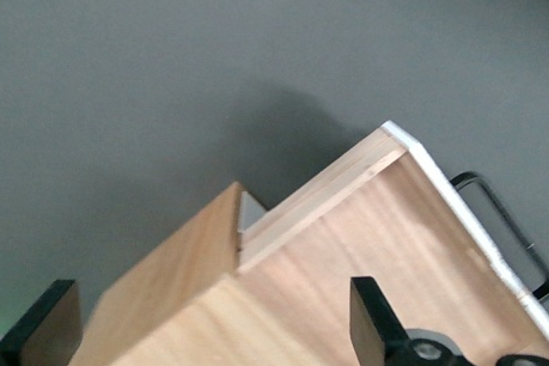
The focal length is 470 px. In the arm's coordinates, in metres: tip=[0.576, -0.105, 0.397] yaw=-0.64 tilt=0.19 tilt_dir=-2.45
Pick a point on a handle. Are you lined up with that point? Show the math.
Handle: at (467, 178)
Where the gripper would land: (253, 92)
Offset right in the picture ≈ 0.203 m
Offset up in the picture ≈ -0.056 m
Picture right, in the arm's axes = (cos(yaw), sin(yaw)) = (cos(-0.64), sin(-0.64)) = (0.802, -0.597)
Picture up, in the arm's axes = (-sin(yaw), cos(yaw)) = (0.597, 0.802)
Move = offset right * picture right + offset up * picture up = 0.203 * (0.802, -0.597) + (-0.056) * (0.597, 0.802) = (0.129, -0.166) m
New position = tip + move = (0.576, -0.105) + (0.129, -0.166) = (0.705, -0.271) m
Distance to move = sqrt(0.129^2 + (-0.166)^2) = 0.210 m
Lined up (within 0.02 m)? 0.210 >= 0.02, so no
